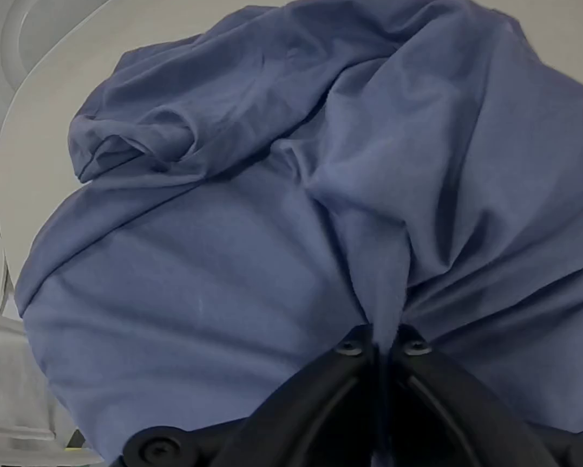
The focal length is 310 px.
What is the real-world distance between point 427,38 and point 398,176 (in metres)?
0.101

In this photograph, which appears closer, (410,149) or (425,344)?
(425,344)

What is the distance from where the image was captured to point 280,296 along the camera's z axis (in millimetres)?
131

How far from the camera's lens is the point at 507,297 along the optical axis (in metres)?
0.098

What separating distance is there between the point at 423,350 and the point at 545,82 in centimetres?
15.4

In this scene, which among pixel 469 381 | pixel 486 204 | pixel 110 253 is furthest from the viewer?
pixel 110 253

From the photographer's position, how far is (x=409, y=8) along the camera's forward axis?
0.151 m

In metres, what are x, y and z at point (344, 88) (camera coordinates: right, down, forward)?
(0.026, -0.079, 0.154)

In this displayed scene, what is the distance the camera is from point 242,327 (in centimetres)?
13.0

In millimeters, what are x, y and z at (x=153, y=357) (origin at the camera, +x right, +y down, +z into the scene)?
(-69, 59, 136)

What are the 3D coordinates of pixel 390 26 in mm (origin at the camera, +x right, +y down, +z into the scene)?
(55, -129, 156)

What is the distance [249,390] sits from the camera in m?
0.120

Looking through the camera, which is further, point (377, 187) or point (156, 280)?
point (156, 280)

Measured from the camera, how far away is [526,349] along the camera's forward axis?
0.301ft

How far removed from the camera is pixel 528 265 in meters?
0.096

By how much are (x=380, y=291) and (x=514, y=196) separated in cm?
6.6

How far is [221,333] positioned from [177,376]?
0.031 metres

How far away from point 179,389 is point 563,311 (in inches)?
6.69

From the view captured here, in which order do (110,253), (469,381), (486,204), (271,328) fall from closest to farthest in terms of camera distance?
(469,381) < (486,204) < (271,328) < (110,253)

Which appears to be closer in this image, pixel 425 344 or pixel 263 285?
pixel 425 344

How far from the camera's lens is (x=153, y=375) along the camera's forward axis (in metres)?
0.134

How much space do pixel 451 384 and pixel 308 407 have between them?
3.5cm

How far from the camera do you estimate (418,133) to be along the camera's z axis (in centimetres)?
12.0
